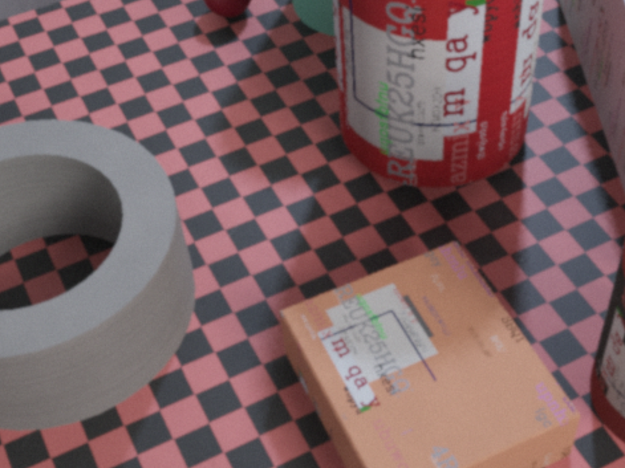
Prompt: From the camera, how far is pixel <35, 184>, in meters? Number only.
Response: 0.429

Prompt: i need the depth for pixel <615, 11>
Report lengths in meters. Number only.
Response: 0.439

Prompt: Nearer to camera: pixel <446, 15>, or pixel <621, 211>?
Response: pixel <446, 15>

Prompt: I'd like the distance from the camera to pixel <373, 432>. Report lengths in meters. Number only.
Response: 0.347

